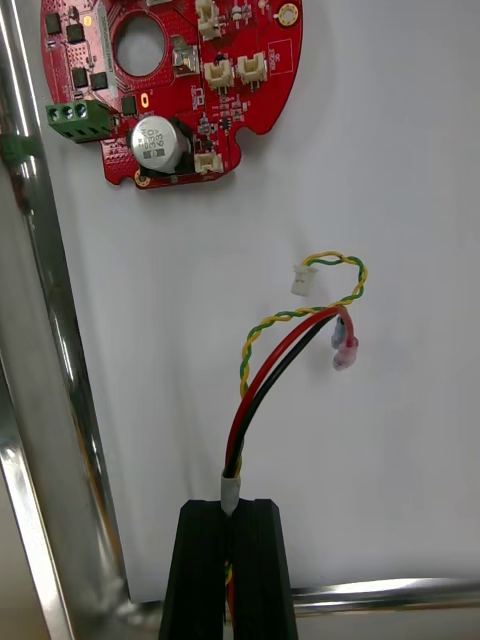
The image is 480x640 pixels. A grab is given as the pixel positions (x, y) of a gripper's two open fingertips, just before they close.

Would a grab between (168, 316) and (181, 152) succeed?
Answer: No

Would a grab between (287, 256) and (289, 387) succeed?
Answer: Yes

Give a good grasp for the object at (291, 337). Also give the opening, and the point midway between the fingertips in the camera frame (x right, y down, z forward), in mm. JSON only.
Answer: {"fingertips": [[311, 268], [311, 366]], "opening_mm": 37, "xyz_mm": [30, 0, 146]}

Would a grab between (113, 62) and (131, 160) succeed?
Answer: No

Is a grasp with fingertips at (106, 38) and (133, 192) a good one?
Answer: No

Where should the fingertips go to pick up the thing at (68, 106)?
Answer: [[75, 75], [97, 169]]

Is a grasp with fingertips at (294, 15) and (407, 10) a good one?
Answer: No

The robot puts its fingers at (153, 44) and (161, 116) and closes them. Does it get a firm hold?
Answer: No

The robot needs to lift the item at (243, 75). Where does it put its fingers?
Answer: [[230, 23], [243, 122]]

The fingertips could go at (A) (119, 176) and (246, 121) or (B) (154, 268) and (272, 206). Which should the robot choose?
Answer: A

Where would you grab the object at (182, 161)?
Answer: [[181, 81], [183, 207]]

